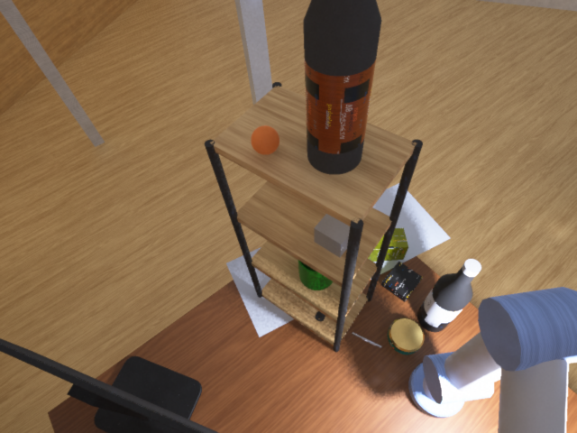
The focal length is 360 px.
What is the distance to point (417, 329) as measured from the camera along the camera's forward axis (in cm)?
90.1

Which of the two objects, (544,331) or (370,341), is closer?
(544,331)

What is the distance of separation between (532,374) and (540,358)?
0.081ft

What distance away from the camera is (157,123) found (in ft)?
8.284

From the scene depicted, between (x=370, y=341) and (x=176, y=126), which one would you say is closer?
(x=370, y=341)

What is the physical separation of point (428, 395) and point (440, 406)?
33mm

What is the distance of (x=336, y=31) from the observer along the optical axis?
33.0 cm

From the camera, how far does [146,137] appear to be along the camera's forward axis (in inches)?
96.39

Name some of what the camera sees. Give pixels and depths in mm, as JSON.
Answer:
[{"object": "box", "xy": [401, 280], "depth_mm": 984}, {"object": "can", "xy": [405, 336], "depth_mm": 894}, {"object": "ball", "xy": [265, 140], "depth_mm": 485}, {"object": "bottle", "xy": [448, 298], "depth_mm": 774}]

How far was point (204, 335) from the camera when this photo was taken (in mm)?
963

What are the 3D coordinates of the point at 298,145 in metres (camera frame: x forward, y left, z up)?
(0.522, -0.015, 0.102)

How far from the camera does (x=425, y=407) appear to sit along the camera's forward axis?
31.71 inches

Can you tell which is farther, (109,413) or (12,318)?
(12,318)

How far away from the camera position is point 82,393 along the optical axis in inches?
25.05

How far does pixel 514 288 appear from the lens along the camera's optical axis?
1.698 metres

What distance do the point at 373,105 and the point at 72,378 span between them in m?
2.386

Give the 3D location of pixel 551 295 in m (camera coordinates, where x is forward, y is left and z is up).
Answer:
(0.447, -0.324, -0.097)

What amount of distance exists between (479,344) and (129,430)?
779mm
